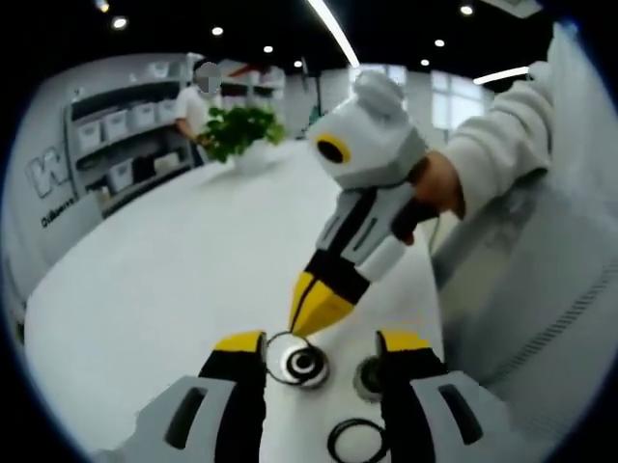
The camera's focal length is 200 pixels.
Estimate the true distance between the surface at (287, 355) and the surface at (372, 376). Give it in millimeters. Around 73 mm.
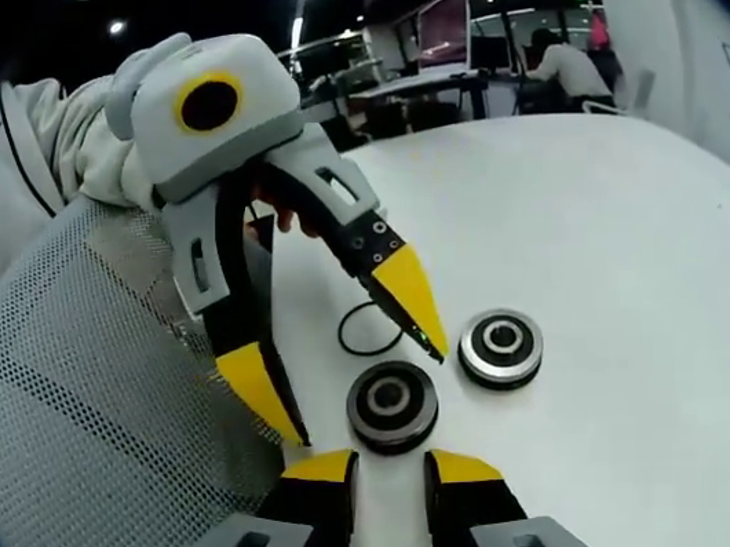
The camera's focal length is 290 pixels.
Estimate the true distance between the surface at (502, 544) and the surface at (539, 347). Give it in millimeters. Around 102 mm.
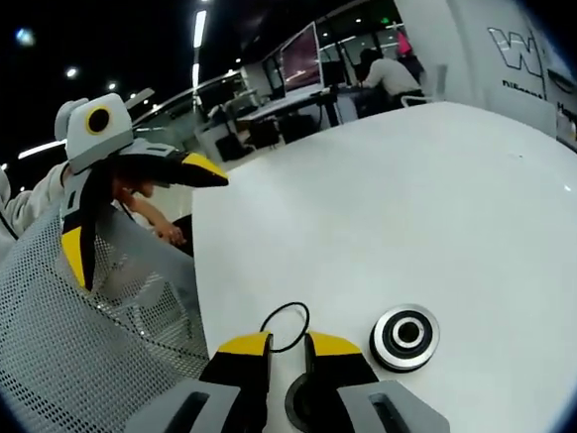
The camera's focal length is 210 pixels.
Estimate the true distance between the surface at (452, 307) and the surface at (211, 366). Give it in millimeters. Around 156 mm.
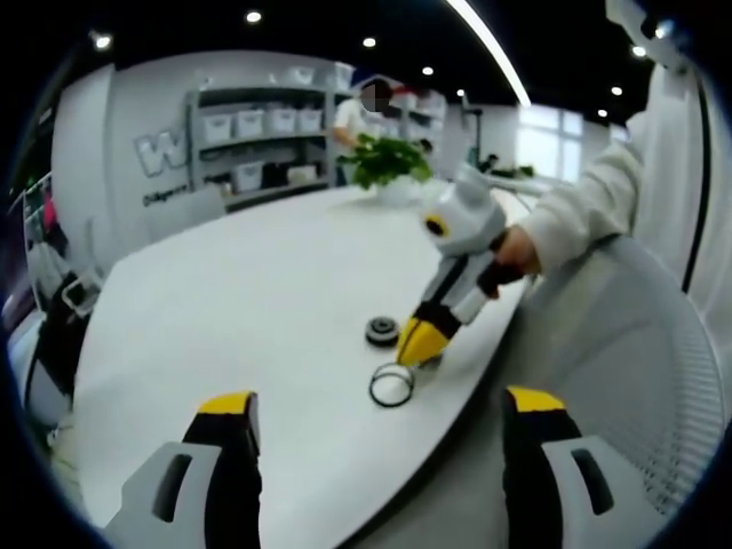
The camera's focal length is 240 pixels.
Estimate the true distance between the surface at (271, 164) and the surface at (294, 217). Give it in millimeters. Around 1781 mm.
